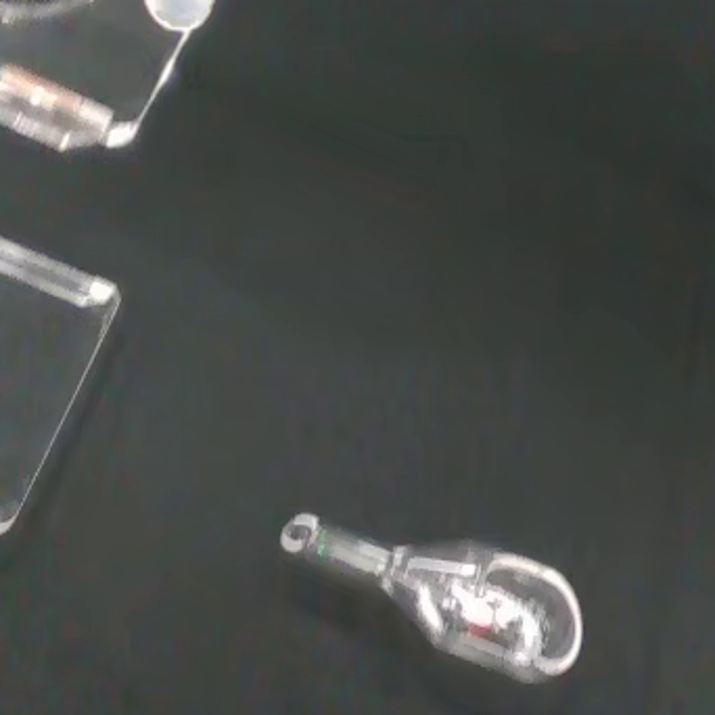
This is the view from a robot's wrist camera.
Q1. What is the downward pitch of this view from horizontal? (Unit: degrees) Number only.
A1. 55

